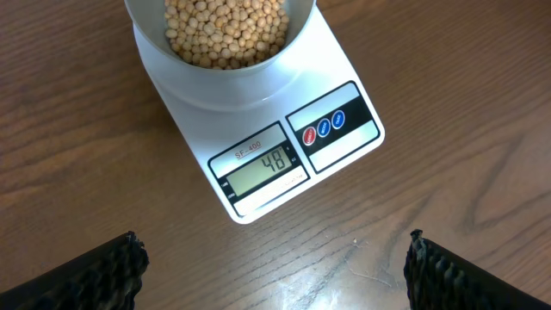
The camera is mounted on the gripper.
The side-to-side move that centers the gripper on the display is four millimetres left.
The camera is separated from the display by two hundred thirty-one millimetres.
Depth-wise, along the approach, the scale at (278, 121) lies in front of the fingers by one hundred forty-eight millimetres.
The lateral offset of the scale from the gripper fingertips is one millimetre right.
